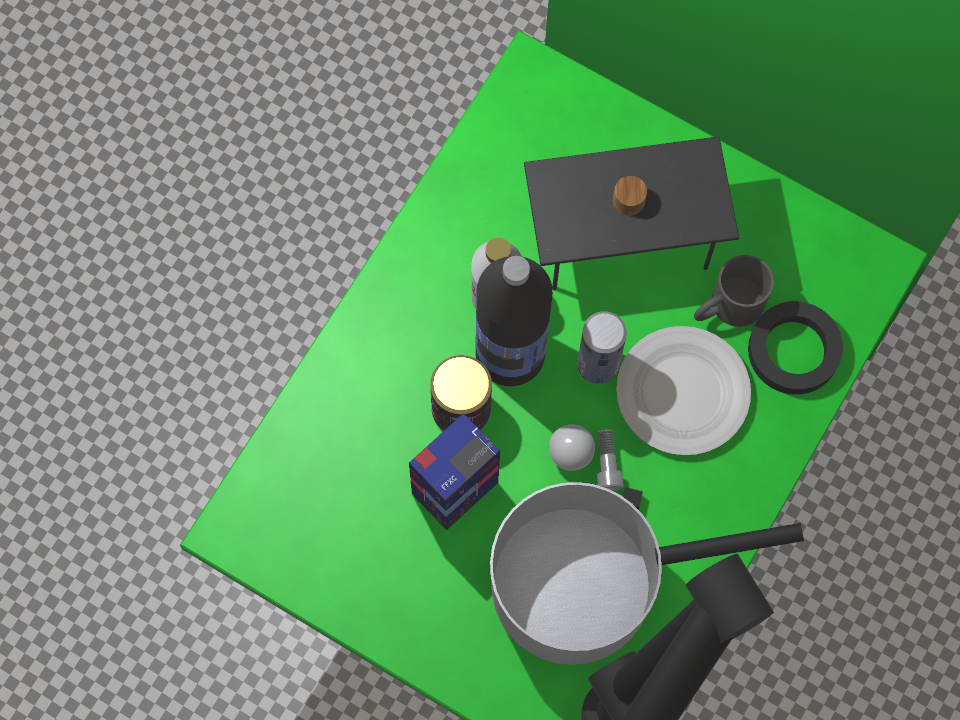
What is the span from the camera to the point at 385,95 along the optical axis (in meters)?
3.530

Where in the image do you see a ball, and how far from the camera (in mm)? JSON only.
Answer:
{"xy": [571, 447], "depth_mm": 2547}

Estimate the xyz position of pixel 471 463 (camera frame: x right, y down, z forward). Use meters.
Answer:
(-0.010, 0.120, 2.439)

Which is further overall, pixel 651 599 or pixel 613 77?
pixel 613 77

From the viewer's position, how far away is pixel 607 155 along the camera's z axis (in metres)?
2.579

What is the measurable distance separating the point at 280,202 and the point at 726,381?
1098mm

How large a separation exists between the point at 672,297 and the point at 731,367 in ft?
0.394

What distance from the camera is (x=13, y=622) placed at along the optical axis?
10.683ft

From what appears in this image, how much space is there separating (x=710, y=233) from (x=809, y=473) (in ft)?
2.922

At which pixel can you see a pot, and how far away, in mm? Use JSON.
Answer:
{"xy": [589, 569], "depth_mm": 2555}

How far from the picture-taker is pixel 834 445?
3351 mm

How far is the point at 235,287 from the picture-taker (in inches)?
134.83

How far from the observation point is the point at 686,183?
2568 mm

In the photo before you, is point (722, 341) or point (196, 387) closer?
point (722, 341)

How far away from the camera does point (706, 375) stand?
8.630 ft

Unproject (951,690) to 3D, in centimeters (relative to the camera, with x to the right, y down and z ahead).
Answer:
(72.7, 51.0, 323.5)

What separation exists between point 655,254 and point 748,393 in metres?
0.220

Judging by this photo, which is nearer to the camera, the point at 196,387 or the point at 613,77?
the point at 613,77

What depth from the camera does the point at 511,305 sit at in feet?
7.817
